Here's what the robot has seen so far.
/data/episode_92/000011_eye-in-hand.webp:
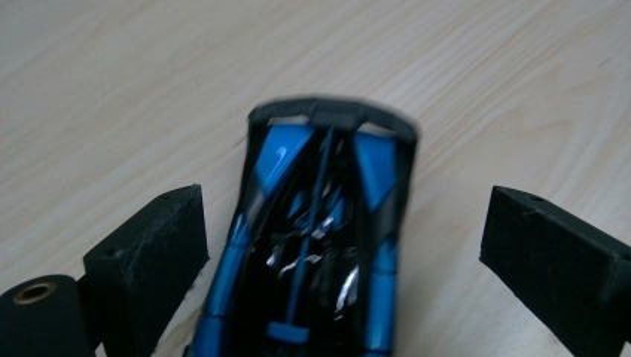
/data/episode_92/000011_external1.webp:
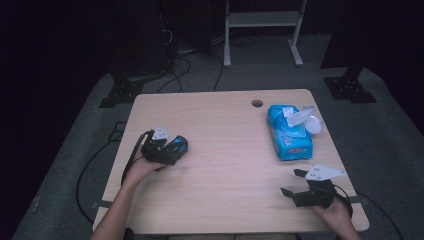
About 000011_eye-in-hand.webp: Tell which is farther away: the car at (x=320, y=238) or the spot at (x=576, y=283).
car at (x=320, y=238)
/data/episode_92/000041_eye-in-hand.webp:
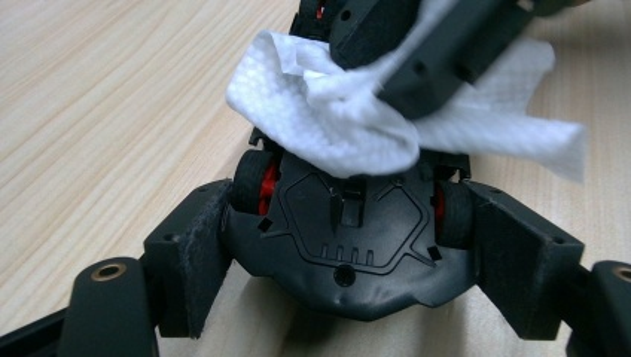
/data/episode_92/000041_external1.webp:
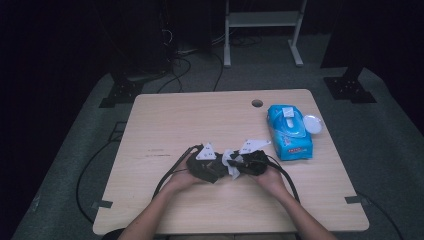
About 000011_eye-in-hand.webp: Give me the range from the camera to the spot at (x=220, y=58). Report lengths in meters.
0.199
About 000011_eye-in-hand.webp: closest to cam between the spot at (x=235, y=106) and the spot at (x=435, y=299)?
spot at (x=435, y=299)
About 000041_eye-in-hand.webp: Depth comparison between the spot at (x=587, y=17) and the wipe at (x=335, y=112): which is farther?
spot at (x=587, y=17)
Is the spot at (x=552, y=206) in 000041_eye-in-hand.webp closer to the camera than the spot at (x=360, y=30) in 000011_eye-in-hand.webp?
yes
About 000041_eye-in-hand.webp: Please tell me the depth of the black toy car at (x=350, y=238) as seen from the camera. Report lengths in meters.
0.078
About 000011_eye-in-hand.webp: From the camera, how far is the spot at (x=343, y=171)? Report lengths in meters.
0.126
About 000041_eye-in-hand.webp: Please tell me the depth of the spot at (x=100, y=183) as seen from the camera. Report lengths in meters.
0.140
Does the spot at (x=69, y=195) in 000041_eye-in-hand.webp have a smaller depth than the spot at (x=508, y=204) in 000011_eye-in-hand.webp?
no
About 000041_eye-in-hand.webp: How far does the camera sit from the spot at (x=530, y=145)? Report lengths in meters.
0.084
